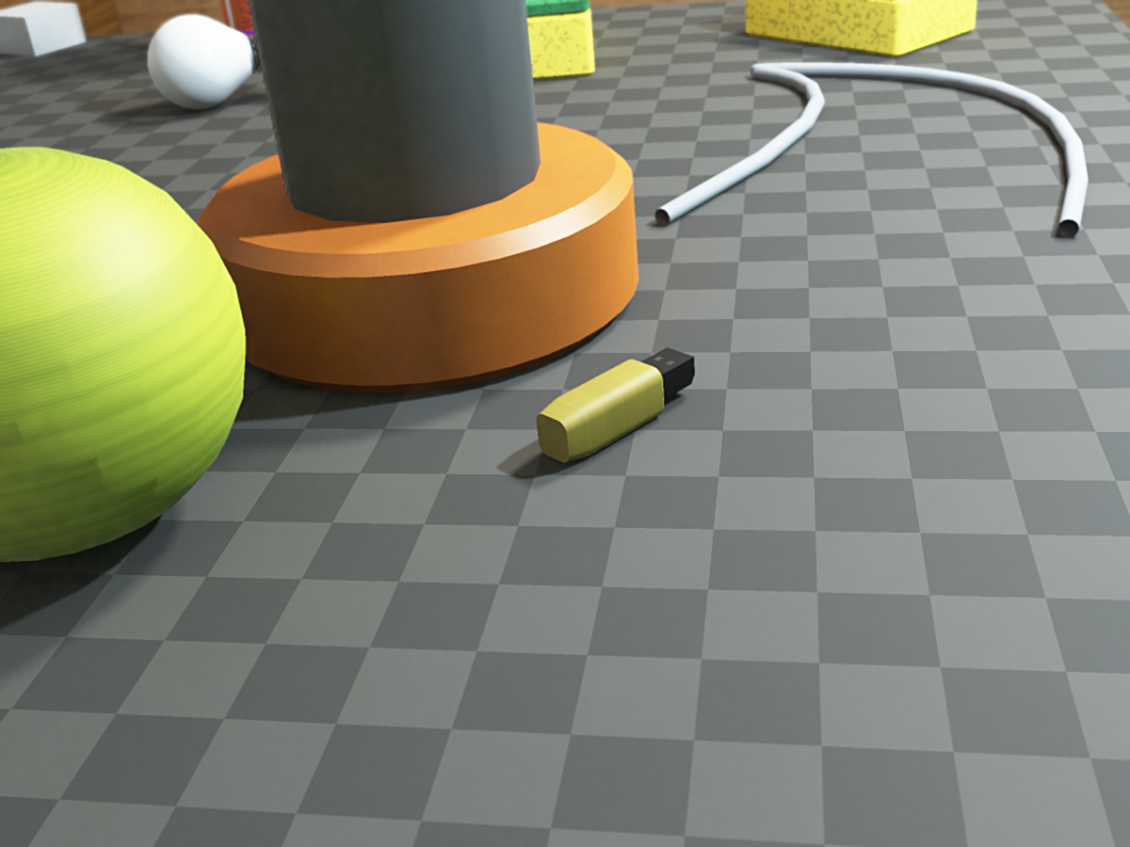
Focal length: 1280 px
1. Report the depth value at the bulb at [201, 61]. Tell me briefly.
Depth: 52.7 cm.
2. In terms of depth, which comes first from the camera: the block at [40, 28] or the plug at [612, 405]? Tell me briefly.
The plug, I think.
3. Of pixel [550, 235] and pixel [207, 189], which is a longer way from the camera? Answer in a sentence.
Pixel [207, 189] is further.
